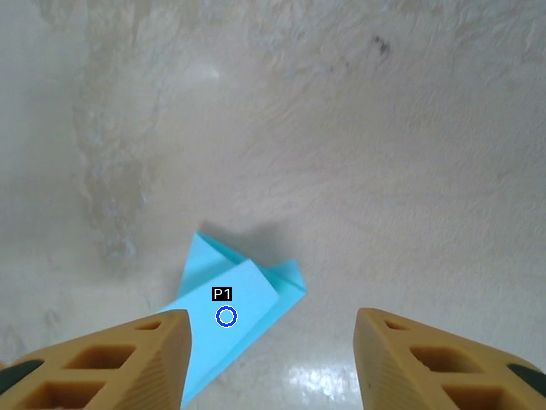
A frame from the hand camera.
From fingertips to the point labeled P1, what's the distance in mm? 94 millimeters
